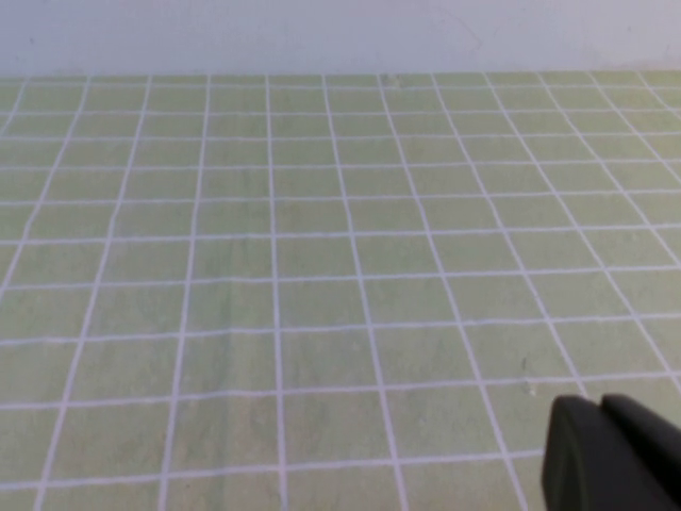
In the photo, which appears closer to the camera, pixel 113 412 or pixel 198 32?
pixel 113 412

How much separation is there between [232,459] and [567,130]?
378mm

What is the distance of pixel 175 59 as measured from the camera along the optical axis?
542mm

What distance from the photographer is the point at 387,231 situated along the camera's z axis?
15.94 inches

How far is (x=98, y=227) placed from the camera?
391mm

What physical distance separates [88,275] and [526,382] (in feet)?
0.79

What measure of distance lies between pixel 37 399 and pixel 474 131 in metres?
0.36

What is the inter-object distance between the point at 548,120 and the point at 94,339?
0.39 metres

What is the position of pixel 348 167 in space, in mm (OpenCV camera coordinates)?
(7, -73, 459)

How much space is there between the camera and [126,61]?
53.8 centimetres

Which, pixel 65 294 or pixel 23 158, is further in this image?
pixel 23 158

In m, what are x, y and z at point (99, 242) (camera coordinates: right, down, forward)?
(-0.140, -0.016, 0.381)

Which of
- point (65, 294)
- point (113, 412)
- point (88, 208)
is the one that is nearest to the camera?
point (113, 412)

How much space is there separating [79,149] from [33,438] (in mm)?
242

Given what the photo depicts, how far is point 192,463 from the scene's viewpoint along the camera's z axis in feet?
0.90

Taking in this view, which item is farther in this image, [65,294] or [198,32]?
[198,32]

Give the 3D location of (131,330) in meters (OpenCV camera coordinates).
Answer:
(-0.105, 0.031, 0.329)

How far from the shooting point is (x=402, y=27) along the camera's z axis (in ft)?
1.79

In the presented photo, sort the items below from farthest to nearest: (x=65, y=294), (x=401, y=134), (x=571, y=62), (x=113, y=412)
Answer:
(x=571, y=62) → (x=401, y=134) → (x=65, y=294) → (x=113, y=412)

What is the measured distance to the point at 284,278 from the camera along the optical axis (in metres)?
0.37

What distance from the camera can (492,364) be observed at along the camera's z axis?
326 mm

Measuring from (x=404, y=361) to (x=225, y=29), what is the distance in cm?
34.2

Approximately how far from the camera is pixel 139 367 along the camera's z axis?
312mm
